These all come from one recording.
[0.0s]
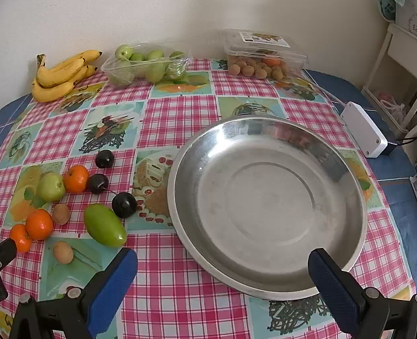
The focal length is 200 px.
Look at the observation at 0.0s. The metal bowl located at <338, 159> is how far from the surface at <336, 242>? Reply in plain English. The distance of the surface at <336, 242> from the metal bowl located at <338, 159> is about 11 cm.
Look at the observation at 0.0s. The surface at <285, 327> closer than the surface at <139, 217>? yes
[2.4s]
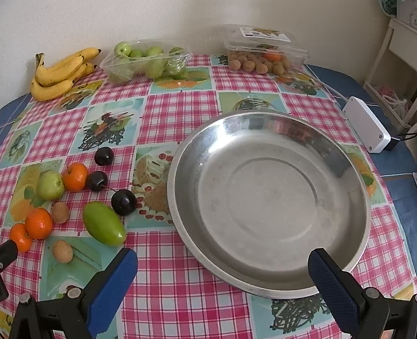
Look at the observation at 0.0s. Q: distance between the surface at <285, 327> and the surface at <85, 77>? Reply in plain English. As the crow flies, the surface at <285, 327> to the surface at <85, 77> is 63 cm.
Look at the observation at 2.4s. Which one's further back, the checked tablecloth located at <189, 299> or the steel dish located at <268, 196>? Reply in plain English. Checking the checked tablecloth located at <189, 299> against the steel dish located at <268, 196>, the farther from the camera turns out to be the steel dish.
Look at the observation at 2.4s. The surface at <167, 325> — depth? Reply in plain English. The scene depth at the surface at <167, 325> is 14 cm.
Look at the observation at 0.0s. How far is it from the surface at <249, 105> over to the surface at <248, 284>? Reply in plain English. The distance from the surface at <249, 105> to the surface at <248, 284> is 28 cm.
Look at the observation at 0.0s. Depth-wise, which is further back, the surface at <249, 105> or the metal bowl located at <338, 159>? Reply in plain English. Of the surface at <249, 105> and the metal bowl located at <338, 159>, the more remote from the camera is the surface at <249, 105>.
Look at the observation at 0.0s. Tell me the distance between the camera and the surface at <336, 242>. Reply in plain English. The surface at <336, 242> sits 19 cm from the camera.
